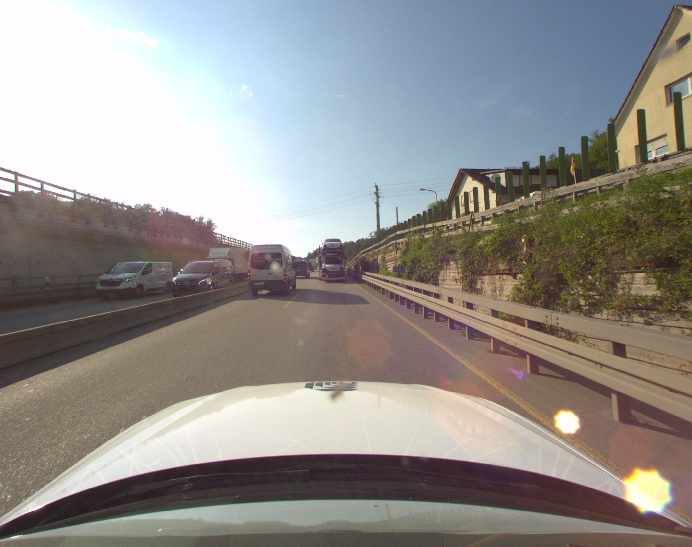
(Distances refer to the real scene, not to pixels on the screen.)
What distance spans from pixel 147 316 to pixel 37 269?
1446cm

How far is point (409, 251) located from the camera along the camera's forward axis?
1553 centimetres

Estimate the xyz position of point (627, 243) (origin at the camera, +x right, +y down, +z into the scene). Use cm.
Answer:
(385, -42, 464)

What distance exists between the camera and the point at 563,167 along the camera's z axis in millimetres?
9612

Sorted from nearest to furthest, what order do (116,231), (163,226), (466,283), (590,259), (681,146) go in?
(590,259)
(681,146)
(466,283)
(116,231)
(163,226)

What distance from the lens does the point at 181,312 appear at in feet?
33.8

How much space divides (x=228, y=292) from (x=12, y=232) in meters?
11.3

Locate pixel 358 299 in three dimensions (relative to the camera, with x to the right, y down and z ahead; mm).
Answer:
(499, 1084, 13799)

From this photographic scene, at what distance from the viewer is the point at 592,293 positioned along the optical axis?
219 inches

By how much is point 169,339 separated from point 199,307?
544 centimetres

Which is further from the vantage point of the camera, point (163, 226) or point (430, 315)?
point (163, 226)

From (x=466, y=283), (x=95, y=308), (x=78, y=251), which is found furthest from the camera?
(x=78, y=251)

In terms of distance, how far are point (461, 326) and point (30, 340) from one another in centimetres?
819

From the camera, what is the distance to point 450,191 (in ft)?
133

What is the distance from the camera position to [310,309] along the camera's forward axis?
10778mm

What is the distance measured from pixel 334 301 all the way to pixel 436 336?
6.95 m

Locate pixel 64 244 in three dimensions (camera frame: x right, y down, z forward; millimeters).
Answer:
(-17266, -1732, 18366)

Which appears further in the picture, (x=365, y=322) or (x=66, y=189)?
(x=66, y=189)

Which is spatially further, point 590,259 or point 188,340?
point 188,340

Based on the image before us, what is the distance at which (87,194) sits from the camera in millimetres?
18861

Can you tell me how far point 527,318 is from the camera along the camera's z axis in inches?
181

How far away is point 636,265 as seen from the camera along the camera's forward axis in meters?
4.79

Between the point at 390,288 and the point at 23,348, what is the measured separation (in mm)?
11119
